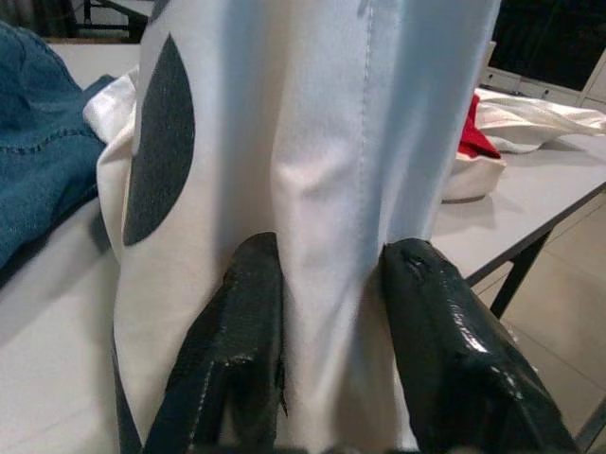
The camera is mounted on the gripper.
Q: Is the spot at x=435, y=427 in front of the spot at x=199, y=229, as seen from the camera?
A: yes
Q: How far off is the spot at x=311, y=410 from whoever took this picture? (Unit: m) No need to be exact. Digits only.
A: 0.08
Q: the camera and the white cloth seen at x=331, y=189 more than 0.2 m apart?
A: no
